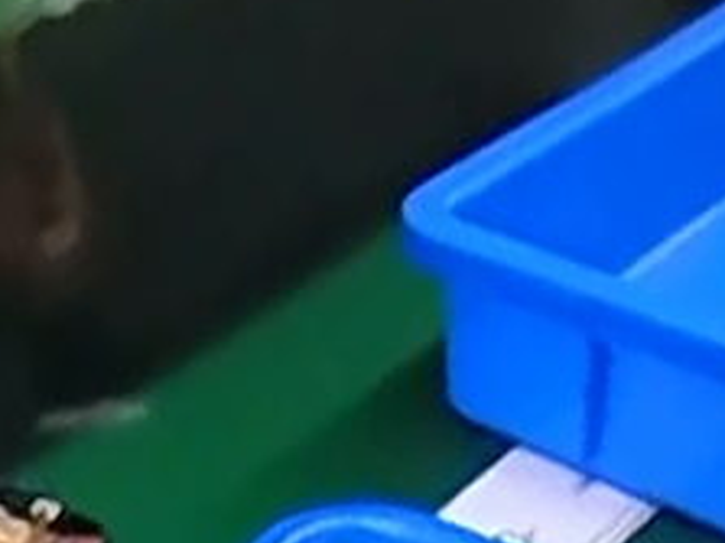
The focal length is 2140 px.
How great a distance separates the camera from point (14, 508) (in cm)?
53.0

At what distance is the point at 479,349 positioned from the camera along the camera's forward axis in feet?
1.81

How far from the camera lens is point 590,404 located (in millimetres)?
535

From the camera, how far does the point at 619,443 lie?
537 mm

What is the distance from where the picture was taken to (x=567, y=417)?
544 millimetres

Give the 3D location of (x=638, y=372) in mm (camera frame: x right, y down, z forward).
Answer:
(64, 24, 517)

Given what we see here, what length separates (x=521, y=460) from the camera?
1.847ft

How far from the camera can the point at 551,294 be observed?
518 millimetres

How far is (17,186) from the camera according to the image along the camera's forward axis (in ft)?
4.62

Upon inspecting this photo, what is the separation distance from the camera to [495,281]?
53.0 cm
